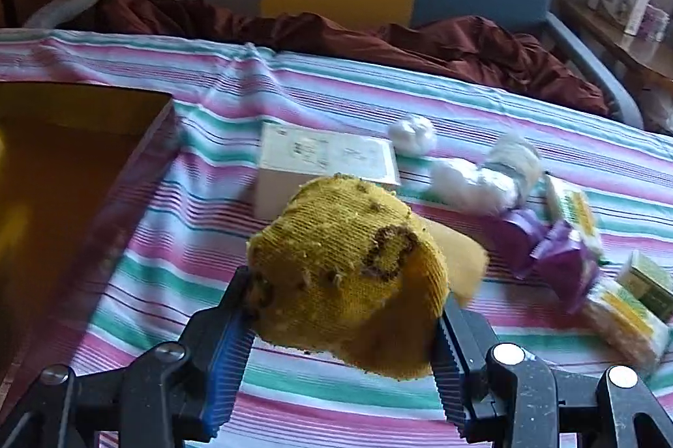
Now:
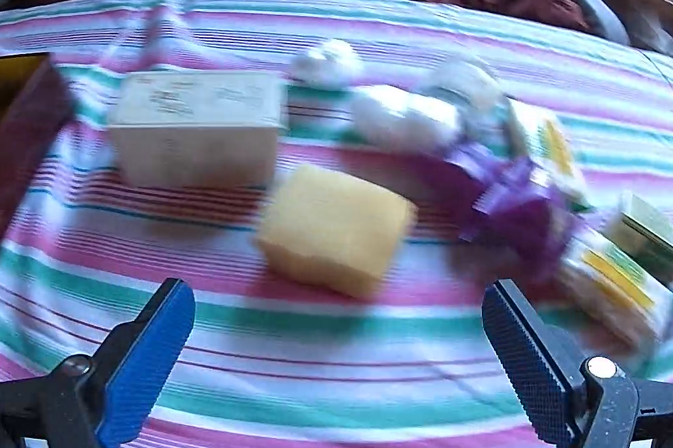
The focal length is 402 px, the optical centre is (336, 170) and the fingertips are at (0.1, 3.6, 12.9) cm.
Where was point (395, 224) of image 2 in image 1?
[480, 263]
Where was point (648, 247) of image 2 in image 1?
[650, 292]
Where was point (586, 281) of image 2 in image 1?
[605, 314]
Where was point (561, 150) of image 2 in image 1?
[586, 216]
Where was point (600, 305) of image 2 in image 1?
[615, 333]
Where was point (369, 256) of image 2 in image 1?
[467, 286]
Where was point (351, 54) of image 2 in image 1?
[432, 129]
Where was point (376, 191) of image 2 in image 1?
[464, 239]
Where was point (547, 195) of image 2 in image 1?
[580, 248]
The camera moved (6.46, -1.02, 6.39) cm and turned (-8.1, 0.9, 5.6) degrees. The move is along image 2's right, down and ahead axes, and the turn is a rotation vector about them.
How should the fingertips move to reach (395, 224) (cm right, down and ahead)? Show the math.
In image 1: (480, 263)
Lens distortion: too large to triangulate
Depth by eye ~ 18.6 cm
Right of the camera = (x - centre x) * depth / focal length = (395 - 336) * 18.6 / 402 = 2.7 cm
Down from the camera = (y - centre y) * depth / focal length = (224 - 170) * 18.6 / 402 = 2.5 cm
Offset = (right, down, depth) - fingertips = (2.7, 2.5, 18.6) - (0.1, 3.6, 12.9) = (2.6, -1.1, 5.7) cm
Between the fingers? no
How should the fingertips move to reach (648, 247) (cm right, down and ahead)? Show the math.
In image 1: (650, 292)
Lens distortion: too large to triangulate
Depth by eye ~ 20.6 cm
Right of the camera ~ 20.9 cm
Down from the camera ~ 5.1 cm
Offset = (right, down, depth) - fingertips = (20.9, 5.1, 20.6) - (0.1, 3.6, 12.9) = (20.8, 1.5, 7.7) cm
Between the fingers? no
